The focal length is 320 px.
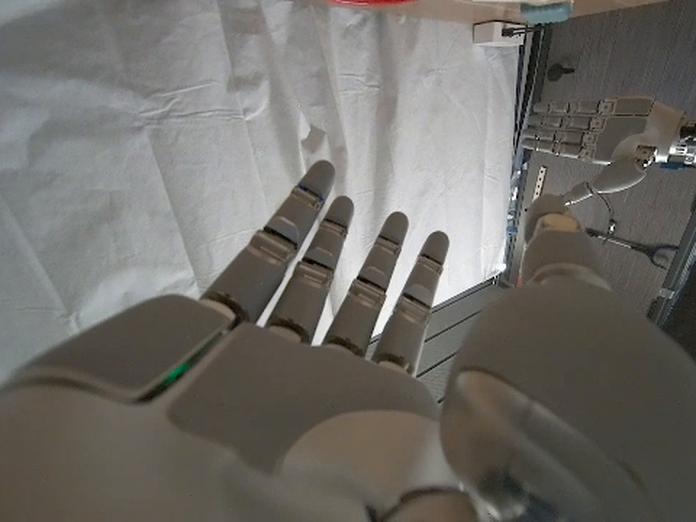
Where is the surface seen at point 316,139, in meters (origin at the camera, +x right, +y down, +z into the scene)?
(-0.070, -0.269, 0.793)

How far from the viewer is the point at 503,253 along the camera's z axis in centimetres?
133.9

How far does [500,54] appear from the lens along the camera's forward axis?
0.98 m

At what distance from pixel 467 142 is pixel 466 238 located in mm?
325

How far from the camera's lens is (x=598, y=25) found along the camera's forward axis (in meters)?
1.63

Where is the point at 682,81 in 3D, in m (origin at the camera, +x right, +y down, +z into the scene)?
(1.616, -0.801, 1.394)

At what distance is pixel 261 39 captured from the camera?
685mm

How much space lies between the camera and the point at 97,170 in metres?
0.63

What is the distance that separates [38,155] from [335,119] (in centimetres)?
54.6

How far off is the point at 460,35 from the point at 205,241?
2.774 feet

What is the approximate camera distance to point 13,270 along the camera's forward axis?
623 millimetres

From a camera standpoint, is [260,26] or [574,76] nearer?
[260,26]

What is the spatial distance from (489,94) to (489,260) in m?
0.59

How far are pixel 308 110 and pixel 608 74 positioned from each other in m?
1.87

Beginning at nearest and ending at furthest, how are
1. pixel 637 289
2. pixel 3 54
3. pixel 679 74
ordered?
1. pixel 3 54
2. pixel 679 74
3. pixel 637 289

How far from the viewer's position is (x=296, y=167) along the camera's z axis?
79.0cm

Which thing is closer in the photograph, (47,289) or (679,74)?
(47,289)

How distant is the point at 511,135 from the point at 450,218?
37.0 cm

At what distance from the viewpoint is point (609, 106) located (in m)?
0.43

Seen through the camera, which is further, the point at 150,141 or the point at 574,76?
the point at 574,76

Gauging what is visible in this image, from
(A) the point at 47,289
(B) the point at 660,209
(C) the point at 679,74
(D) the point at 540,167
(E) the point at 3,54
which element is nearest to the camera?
(E) the point at 3,54

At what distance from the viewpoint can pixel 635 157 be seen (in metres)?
0.41

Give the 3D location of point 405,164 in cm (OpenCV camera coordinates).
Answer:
(17.1, -25.8, 92.5)
